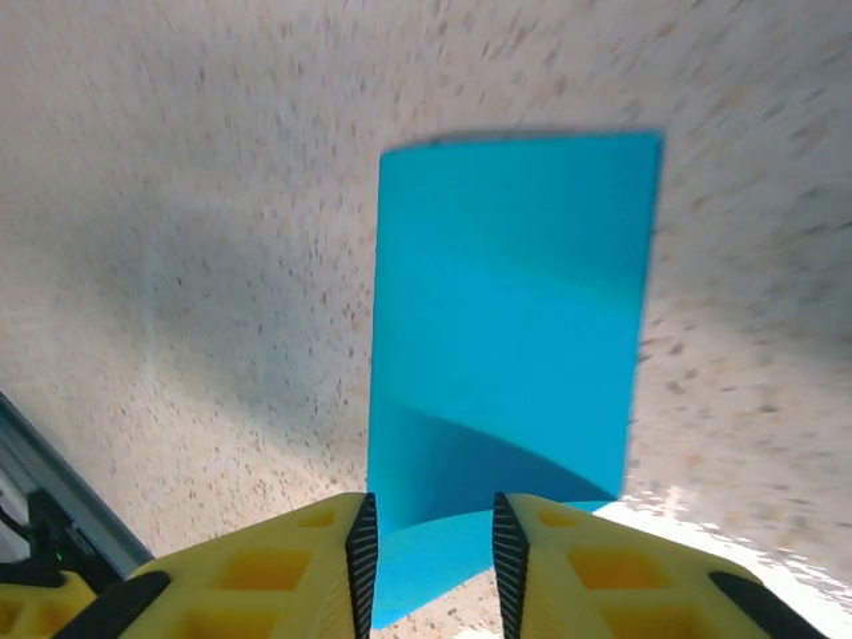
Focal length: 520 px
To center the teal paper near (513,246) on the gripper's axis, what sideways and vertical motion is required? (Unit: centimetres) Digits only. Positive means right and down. 2.4, -2.3
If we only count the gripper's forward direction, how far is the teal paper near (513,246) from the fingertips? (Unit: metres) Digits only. 0.086
